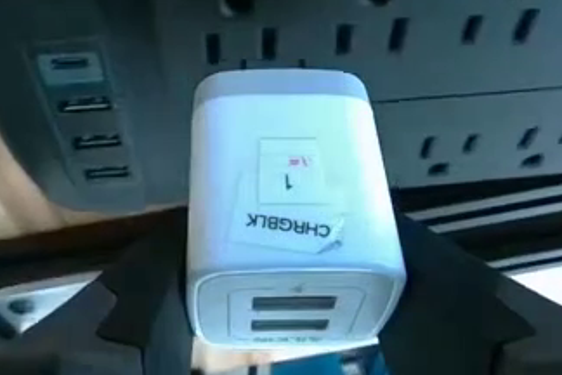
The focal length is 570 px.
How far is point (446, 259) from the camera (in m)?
0.081
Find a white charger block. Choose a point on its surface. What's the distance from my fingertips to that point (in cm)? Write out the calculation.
Where the fingertips would meet: at (288, 233), depth ≈ 10.9 cm
White charger block: at (294, 209), depth ≈ 8.3 cm
Forward = object depth − fingertip depth = 8.3 − 10.9 = -2.6 cm
Right of the fingertips ≈ -0.2 cm
Down from the fingertips ≈ -0.8 cm
Straight-line distance = √(forward² + right² + down²) = √((-2.6)² + (-0.2)² + (-0.8)²) = 2.7 cm
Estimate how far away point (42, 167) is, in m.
0.165
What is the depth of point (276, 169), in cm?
8.7
